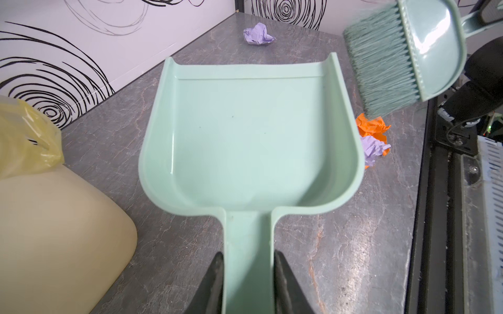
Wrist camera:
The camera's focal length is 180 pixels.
Q: How wide does the hand have to open to take the lilac scrap near [255, 35]?
A: 7 cm
Q: What's the range from the camera to the mint dustpan near [252, 152]?
A: 14 cm
Q: What's the distance to the lilac scrap near [255, 35] from the camera position?
A: 57 cm
